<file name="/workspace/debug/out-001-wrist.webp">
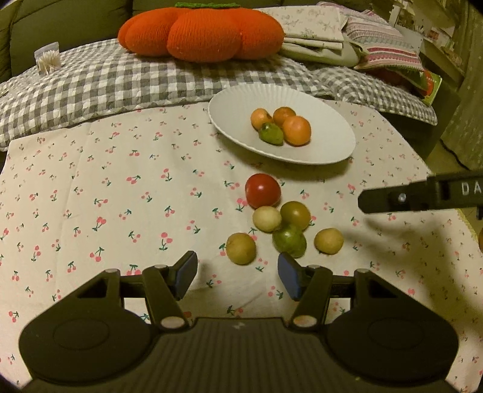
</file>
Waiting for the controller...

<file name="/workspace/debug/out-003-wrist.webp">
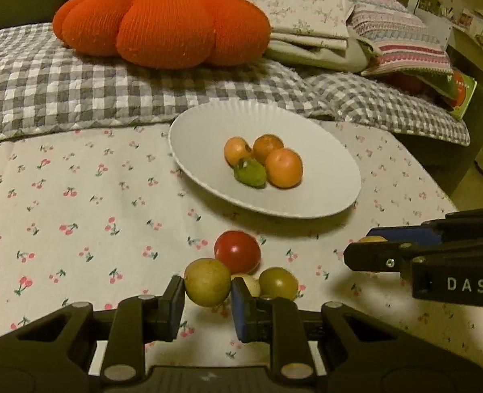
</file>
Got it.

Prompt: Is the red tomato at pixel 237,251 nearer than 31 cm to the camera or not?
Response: Yes.

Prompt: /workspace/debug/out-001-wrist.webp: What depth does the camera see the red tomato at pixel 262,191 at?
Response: 22.1 cm.

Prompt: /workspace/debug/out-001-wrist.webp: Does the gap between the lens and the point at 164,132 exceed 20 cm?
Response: Yes.

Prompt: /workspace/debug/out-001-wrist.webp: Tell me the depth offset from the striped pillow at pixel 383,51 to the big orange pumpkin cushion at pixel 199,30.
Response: -17.9 cm.

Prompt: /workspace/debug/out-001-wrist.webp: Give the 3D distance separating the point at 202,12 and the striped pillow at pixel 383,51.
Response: 55.2 cm.

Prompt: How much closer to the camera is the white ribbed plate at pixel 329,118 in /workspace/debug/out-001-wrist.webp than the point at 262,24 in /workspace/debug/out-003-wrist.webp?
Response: 8.3 cm.

